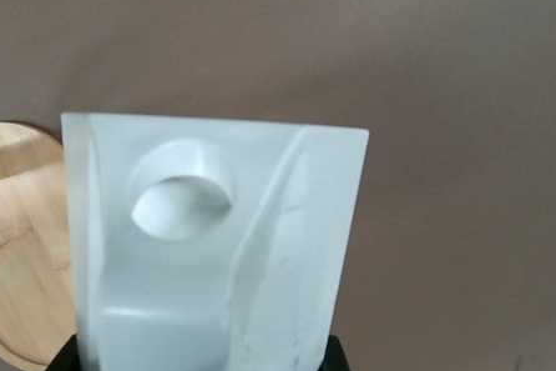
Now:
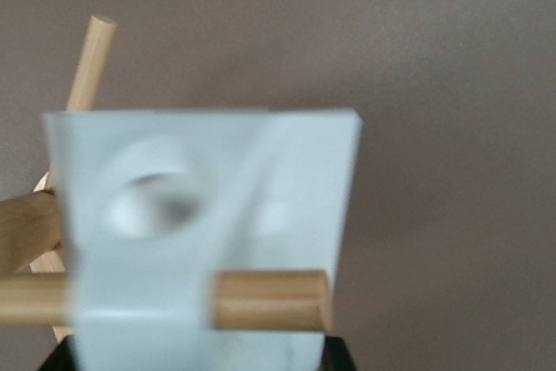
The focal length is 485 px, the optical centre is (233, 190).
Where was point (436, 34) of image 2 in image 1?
[294, 14]
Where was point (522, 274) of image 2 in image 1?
[382, 236]
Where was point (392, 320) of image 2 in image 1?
hidden
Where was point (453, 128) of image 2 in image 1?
[312, 102]
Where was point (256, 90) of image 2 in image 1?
[124, 72]
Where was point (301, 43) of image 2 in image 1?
[164, 26]
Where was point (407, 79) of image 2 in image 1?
[267, 57]
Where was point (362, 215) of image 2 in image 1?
hidden
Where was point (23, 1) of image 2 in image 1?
out of view
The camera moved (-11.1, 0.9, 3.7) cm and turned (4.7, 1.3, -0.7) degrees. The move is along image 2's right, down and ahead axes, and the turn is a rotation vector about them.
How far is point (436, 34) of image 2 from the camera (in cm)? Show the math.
Same point in image 1: (294, 14)
Lens distortion: small
With the camera's turn undone = (294, 14) rotated by (-4.7, -1.3, 0.7) degrees = (283, 59)
Disparity in x = 283 - 436 = -153 px
Pixels from centre = 283 - 233 = 50 px
Depth = (focal length * move right - pixels from centre * move ahead) / disparity = (485 * (-11.1) - 50 * 3.7) / (-153) = (-5383.5 - 185) / (-153) = -5568.5 / (-153) = 36.4 cm
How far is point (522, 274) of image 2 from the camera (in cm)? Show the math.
Same point in image 1: (382, 236)
Lens distortion: small
With the camera's turn undone = (382, 236) rotated by (-4.7, -1.3, 0.7) degrees = (371, 278)
Disparity in x = 371 - 522 = -151 px
Pixels from centre = 371 - 233 = 138 px
Depth = (focal length * move right - pixels from centre * move ahead) / disparity = (485 * (-11.1) - 138 * 3.7) / (-151) = (-5383.5 - 510.6) / (-151) = -5894.1 / (-151) = 39.0 cm
